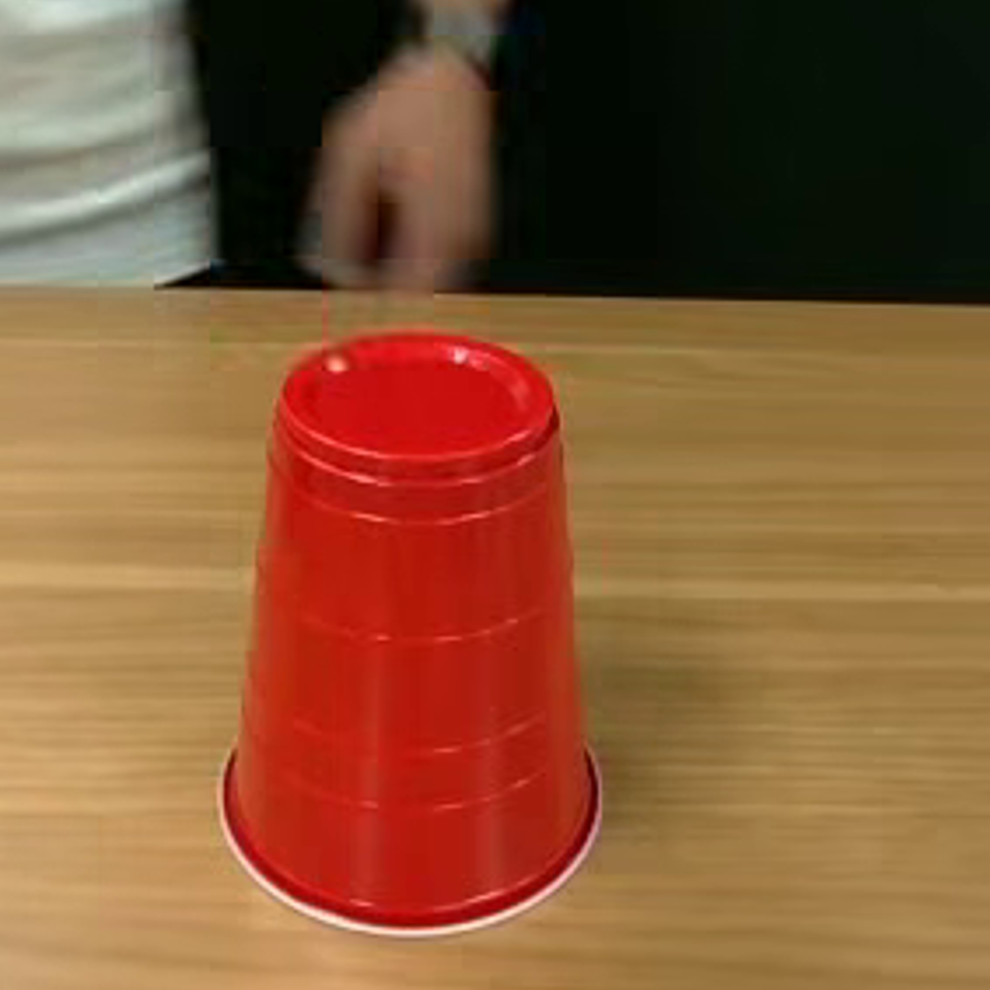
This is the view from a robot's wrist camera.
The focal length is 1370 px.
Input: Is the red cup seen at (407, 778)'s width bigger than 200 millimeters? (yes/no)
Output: No.
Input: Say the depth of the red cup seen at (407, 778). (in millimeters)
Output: About 295 millimeters.
